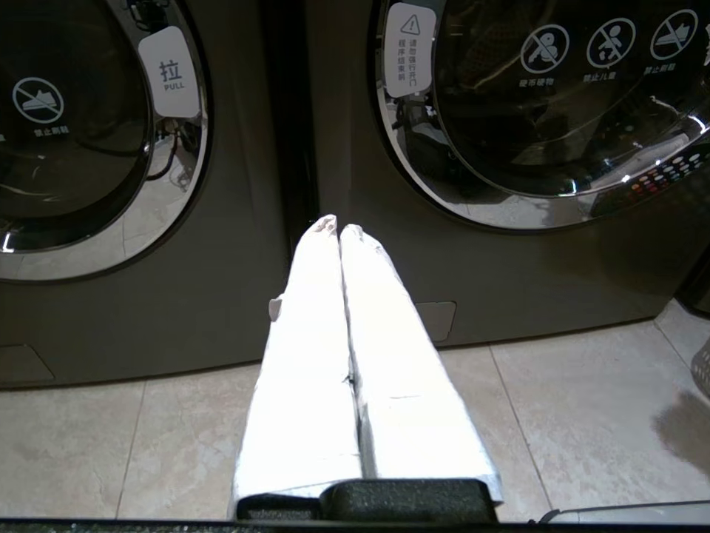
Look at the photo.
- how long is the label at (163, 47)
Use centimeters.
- 9.4 cm.
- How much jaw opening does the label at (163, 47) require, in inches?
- 2.1 in.
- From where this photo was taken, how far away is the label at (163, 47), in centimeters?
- 52.4 cm.
